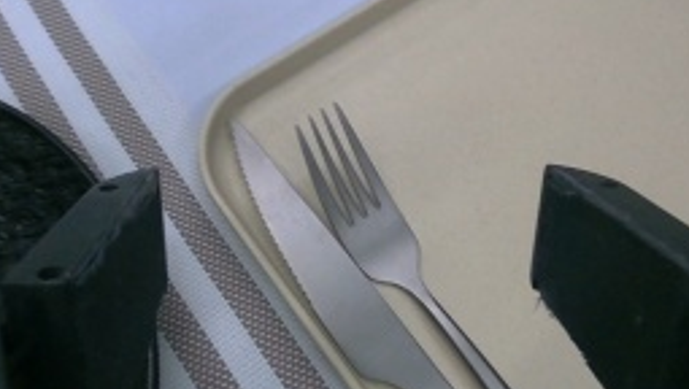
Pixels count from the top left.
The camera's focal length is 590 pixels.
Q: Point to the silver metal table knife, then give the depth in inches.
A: (339, 293), 8 inches
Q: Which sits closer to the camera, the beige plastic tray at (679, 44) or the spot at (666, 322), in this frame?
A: The spot at (666, 322)
